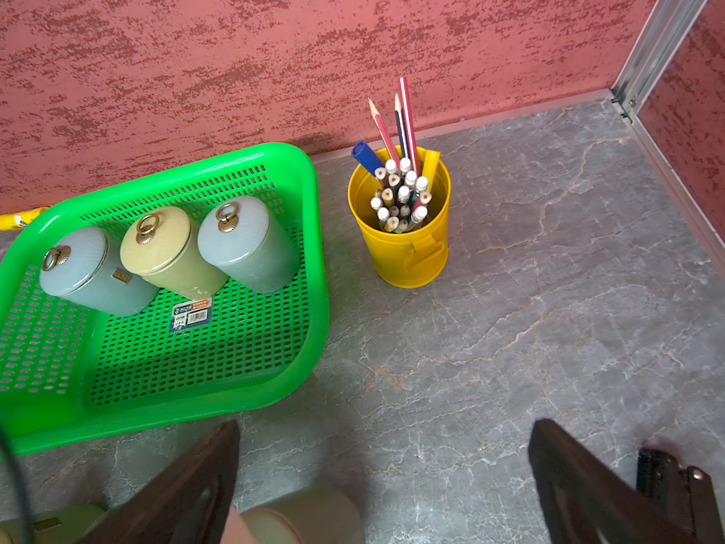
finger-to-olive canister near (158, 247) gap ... 332 millimeters
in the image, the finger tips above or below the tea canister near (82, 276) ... below
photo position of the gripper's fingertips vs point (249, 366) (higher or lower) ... lower
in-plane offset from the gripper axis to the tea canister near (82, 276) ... left 322 millimeters, down 69 millimeters
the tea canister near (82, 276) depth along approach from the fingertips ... 225 millimeters
